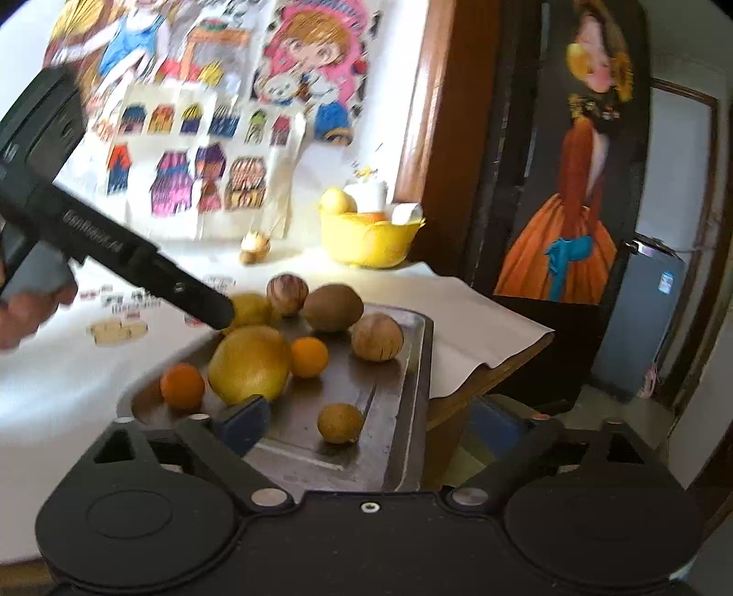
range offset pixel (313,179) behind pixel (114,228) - 54.4 centimetres
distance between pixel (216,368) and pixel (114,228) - 12.8 centimetres
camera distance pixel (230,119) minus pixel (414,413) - 26.1 centimetres
